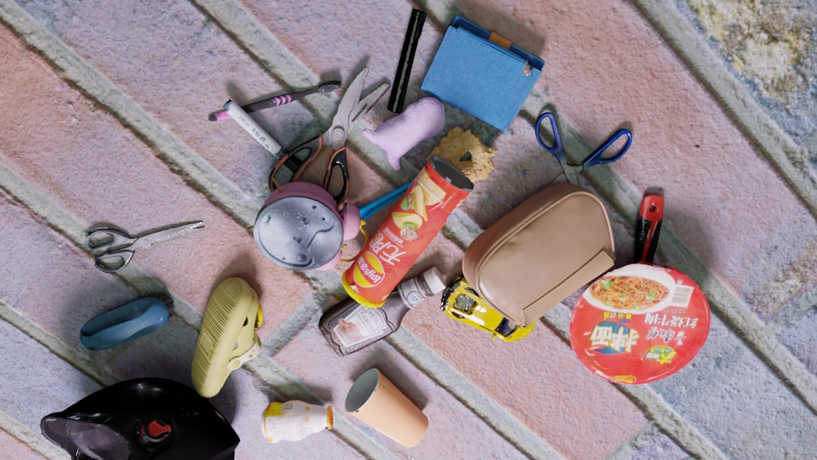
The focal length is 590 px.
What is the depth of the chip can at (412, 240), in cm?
78.1
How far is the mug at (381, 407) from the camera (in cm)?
91.9
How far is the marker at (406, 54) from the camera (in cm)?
75.9
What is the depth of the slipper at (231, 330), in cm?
87.7
